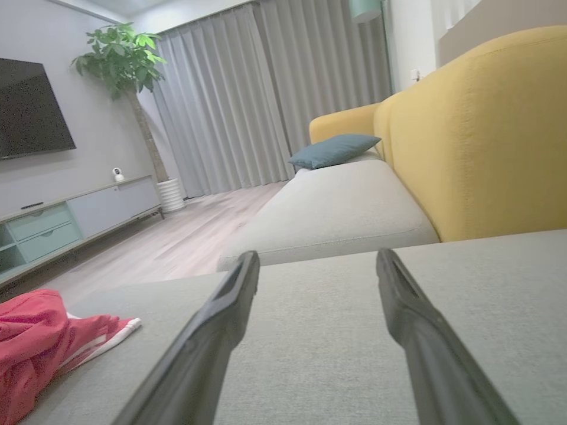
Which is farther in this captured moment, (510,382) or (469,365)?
(510,382)

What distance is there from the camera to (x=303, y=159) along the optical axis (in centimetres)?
181.5

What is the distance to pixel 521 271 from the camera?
1.010 ft

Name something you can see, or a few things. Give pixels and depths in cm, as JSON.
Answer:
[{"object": "low cabinet", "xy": [41, 224], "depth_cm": 212.0}, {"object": "potted plant", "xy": [121, 53], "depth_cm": 305.6}]

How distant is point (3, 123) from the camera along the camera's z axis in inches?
89.58

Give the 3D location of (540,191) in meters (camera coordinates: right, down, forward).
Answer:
(0.458, -0.040, 0.471)

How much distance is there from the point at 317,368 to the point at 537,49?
1.926 ft

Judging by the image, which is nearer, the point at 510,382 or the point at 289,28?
the point at 510,382

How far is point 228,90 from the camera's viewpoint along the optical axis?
386.7cm

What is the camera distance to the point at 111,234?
3155mm

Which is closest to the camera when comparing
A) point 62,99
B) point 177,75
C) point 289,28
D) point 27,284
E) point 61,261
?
point 27,284

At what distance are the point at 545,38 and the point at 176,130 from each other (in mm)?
4259

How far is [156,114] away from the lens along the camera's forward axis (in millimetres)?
4112

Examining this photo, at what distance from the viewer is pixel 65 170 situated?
2.745 metres

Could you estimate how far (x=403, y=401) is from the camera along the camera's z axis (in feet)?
0.653

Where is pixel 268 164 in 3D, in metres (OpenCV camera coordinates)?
(-0.195, -0.631, 4.005)

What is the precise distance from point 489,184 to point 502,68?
19.2 centimetres

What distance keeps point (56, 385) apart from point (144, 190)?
3.015 m
